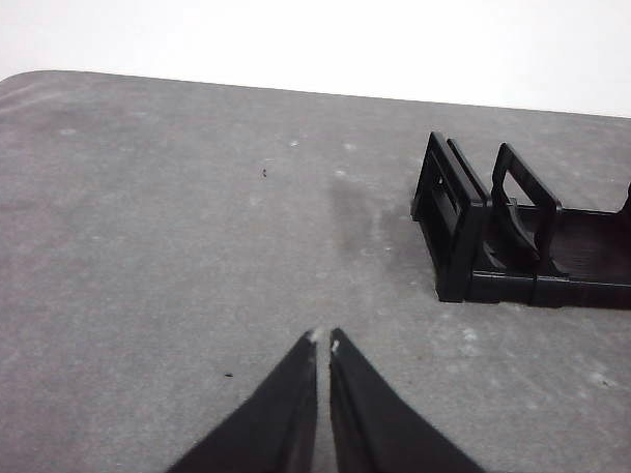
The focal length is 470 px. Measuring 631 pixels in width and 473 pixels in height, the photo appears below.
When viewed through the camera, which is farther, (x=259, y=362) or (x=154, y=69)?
(x=154, y=69)

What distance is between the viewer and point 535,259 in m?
0.342

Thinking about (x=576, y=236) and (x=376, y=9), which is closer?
(x=576, y=236)

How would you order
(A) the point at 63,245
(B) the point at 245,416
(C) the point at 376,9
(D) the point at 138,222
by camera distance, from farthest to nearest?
(C) the point at 376,9
(D) the point at 138,222
(A) the point at 63,245
(B) the point at 245,416

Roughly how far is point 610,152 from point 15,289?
662mm

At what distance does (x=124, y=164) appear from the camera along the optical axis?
456 millimetres

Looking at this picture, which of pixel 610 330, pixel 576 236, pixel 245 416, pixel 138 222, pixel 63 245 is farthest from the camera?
pixel 576 236

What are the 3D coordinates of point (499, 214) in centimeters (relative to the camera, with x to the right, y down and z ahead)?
(15.7, -1.9, 39.8)

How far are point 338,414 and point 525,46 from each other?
720 mm

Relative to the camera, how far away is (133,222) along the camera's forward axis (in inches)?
14.73

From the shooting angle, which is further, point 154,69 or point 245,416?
point 154,69

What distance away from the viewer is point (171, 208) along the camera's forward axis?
39.5cm

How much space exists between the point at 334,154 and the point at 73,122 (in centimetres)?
29.2

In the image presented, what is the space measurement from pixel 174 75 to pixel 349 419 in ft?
2.289

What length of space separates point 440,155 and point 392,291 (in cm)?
11.4

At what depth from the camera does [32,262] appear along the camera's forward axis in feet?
1.057

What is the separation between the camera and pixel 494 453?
0.757ft

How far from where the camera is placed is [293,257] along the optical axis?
35.3 centimetres

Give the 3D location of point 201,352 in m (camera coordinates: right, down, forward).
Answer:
(-0.065, 0.066, 0.269)

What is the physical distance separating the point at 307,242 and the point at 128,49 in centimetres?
48.1

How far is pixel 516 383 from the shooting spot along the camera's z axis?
269 mm

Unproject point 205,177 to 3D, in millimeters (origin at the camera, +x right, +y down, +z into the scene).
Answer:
(-104, -56, 448)

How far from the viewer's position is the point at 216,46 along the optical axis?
673 mm
